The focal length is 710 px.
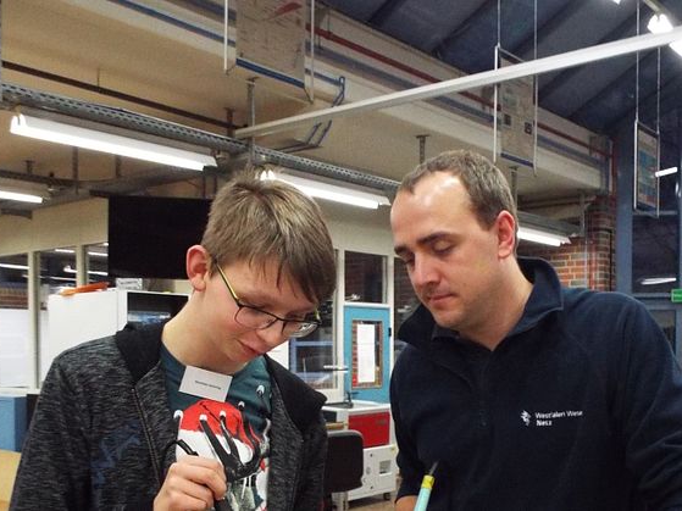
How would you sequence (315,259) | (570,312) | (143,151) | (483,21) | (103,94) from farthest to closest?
(483,21) > (103,94) > (143,151) > (570,312) > (315,259)

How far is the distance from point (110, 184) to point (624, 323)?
18.4ft

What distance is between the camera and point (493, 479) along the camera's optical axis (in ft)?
4.40

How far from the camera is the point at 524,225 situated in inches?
278

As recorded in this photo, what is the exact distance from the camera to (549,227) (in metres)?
7.62

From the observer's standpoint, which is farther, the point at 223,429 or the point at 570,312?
the point at 570,312

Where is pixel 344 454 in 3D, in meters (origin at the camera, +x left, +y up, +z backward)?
(-0.01, -0.74, -2.61)

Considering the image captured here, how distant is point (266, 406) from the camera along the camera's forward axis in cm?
124

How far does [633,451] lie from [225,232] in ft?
2.63

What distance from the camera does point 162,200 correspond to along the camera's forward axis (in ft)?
11.4

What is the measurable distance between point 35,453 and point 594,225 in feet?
27.6

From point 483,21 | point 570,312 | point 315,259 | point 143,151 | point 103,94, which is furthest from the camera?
point 483,21

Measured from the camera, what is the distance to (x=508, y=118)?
5292 mm

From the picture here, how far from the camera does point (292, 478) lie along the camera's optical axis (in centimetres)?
124

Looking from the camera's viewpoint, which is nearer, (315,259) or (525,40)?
(315,259)

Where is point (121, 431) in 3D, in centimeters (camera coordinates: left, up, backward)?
(33, -26, -106)

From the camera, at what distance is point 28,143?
643cm

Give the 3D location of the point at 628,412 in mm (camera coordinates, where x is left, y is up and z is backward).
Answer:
(-519, -284, -1275)

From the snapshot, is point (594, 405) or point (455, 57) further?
point (455, 57)

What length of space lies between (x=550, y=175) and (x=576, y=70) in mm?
1108

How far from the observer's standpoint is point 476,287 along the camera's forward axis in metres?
1.33

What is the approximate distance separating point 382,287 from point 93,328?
4639mm

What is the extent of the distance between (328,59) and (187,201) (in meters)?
2.26
